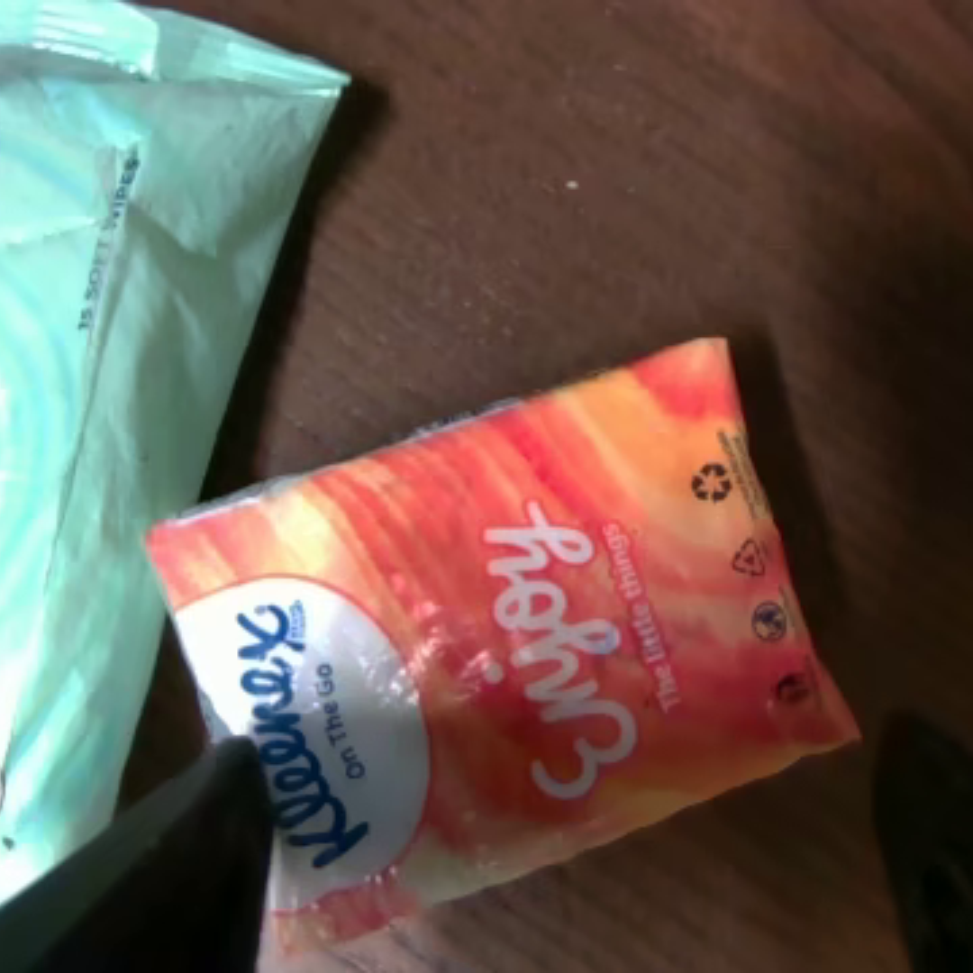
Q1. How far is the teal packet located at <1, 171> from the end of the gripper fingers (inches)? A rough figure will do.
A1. Around 4 inches, I'd say.

